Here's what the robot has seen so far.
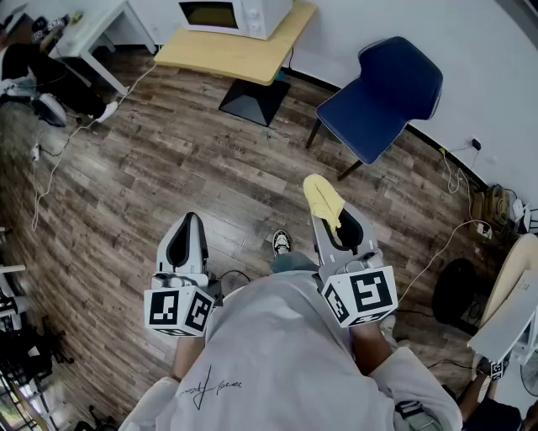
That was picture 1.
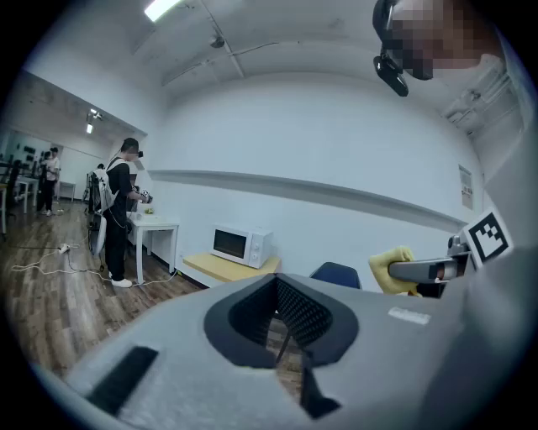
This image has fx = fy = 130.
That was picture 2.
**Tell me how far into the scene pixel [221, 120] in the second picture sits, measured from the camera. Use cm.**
138.6

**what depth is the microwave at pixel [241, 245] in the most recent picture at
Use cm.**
88.1

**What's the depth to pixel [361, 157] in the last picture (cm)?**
98.0

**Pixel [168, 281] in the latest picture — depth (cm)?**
132.2

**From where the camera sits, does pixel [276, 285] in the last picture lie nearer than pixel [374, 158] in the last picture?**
Yep.

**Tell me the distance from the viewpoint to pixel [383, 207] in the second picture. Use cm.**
103.0

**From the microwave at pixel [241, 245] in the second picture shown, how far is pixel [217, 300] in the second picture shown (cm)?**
85.5

